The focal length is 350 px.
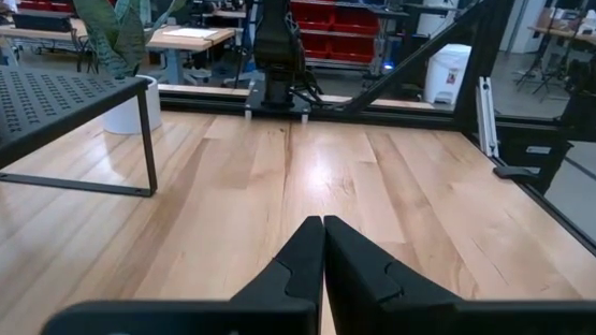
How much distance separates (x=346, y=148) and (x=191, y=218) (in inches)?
11.51

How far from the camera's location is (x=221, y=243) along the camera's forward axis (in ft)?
1.127

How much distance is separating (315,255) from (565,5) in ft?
15.996

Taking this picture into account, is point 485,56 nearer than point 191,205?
No

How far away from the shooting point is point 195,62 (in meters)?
2.389

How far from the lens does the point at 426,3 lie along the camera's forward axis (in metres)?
3.512

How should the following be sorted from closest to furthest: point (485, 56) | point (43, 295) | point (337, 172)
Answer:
point (43, 295) < point (337, 172) < point (485, 56)

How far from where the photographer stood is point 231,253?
33.2 cm

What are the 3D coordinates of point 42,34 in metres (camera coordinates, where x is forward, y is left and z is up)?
(1.759, 1.312, 0.680)

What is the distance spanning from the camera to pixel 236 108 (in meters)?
0.679

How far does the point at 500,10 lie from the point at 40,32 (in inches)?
81.84

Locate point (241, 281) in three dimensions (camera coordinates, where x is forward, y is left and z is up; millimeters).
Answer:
(301, 50, -100)

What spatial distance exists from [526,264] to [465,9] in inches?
18.88

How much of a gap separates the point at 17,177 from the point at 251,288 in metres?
0.489

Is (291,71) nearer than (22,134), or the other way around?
(22,134)

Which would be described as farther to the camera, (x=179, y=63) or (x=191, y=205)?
(x=179, y=63)

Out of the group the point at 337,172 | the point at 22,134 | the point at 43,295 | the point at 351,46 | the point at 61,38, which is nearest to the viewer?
the point at 22,134

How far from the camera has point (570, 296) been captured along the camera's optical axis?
0.315m

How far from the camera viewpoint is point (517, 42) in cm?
395.8

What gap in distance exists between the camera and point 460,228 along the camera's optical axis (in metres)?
0.398

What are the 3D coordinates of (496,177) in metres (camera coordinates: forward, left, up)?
(0.524, -0.298, -0.016)

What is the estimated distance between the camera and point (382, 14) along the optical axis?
3.439 meters

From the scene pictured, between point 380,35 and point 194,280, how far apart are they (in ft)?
12.432
